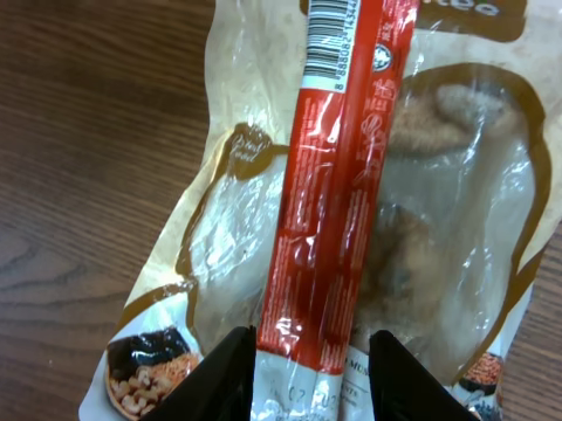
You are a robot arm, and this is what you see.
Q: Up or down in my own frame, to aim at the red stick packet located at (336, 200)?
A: up
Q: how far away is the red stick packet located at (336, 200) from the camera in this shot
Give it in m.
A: 0.113
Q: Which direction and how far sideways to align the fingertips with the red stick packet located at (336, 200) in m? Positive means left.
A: -0.006
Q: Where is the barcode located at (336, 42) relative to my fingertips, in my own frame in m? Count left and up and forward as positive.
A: (-0.006, +0.069, +0.051)
